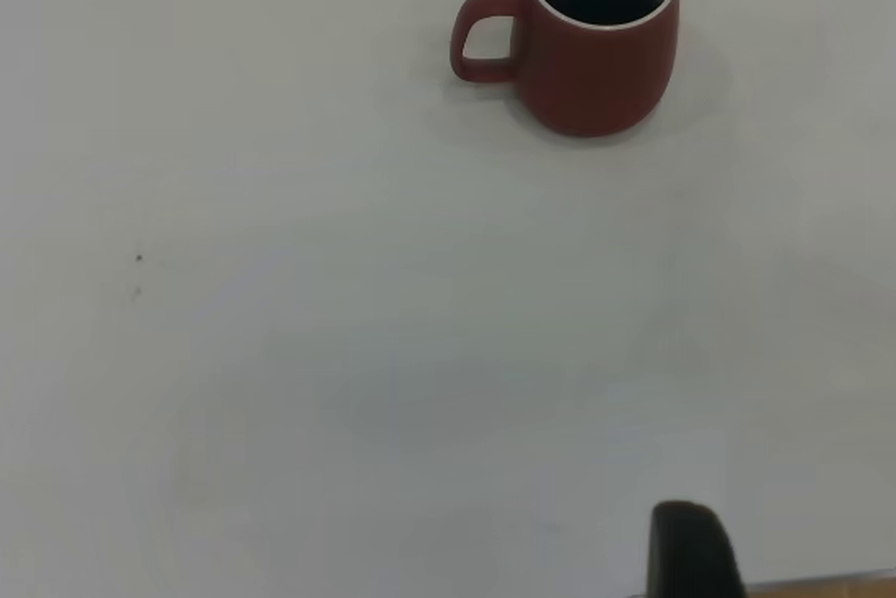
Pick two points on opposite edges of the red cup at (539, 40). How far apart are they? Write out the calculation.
True size ≈ 12.2 cm
Opposite edges: (452, 40), (676, 40)
Size in the image = 676 - 452 = 224 px
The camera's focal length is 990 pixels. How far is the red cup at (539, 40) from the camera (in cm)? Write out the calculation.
Depth = focal length × true size / size in the image = 990 × 12.2 / 224 = 53.9 cm
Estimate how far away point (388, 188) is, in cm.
56.2
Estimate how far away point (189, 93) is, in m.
0.586
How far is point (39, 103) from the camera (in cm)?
58.2
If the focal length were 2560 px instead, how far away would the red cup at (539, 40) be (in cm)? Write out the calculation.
Depth = focal length × true size / size in the image = 2560 × 12.2 / 224 = 139.4 cm
